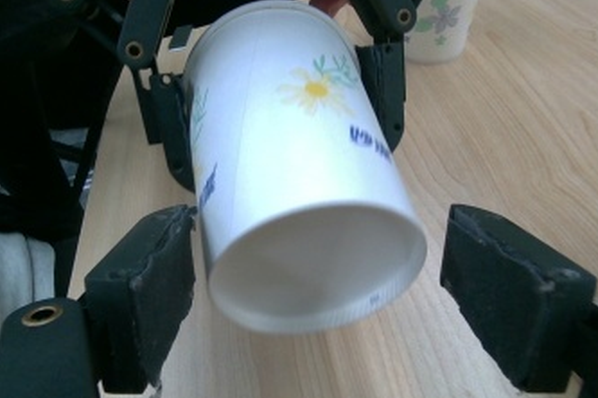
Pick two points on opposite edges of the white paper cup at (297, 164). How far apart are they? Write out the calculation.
True size ≈ 5.1 cm
Opposite edges: (196, 177), (389, 153)
Size in pixels = √((389 - 196)² + (177 - 153)²) = 194 px
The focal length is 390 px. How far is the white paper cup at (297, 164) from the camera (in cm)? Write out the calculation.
Distance = focal length × true size / size in pixels = 390 × 5.1 / 194 = 10.3 cm
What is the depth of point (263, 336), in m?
0.204
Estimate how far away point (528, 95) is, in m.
0.273
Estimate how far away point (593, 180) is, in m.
0.221
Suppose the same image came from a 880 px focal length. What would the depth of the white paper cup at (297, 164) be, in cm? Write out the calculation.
Distance = focal length × true size / size in pixels = 880 × 5.1 / 194 = 23.1 cm
